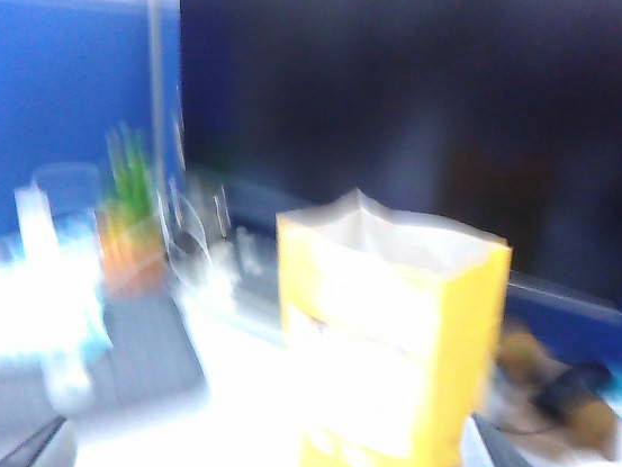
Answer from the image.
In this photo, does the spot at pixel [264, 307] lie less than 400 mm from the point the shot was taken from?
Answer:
No.
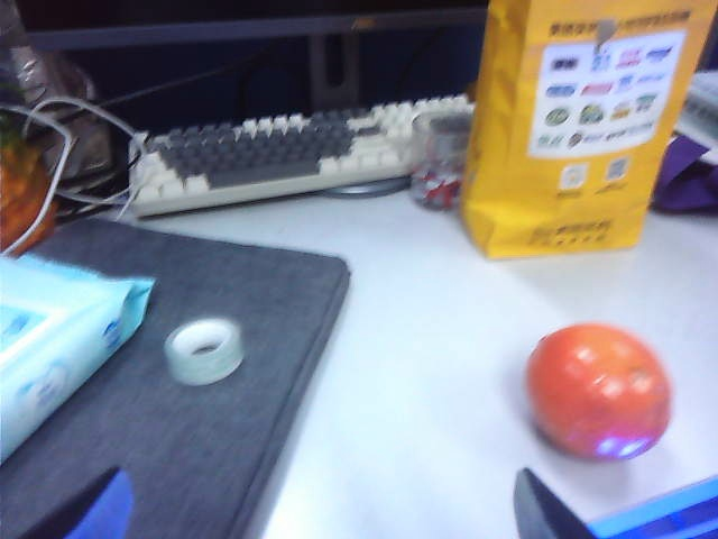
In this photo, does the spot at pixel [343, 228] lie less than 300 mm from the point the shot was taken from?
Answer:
No.
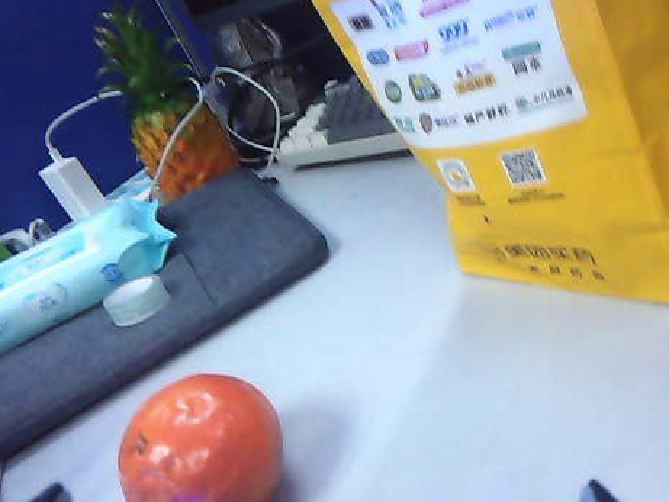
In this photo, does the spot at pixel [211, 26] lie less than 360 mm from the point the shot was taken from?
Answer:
No.
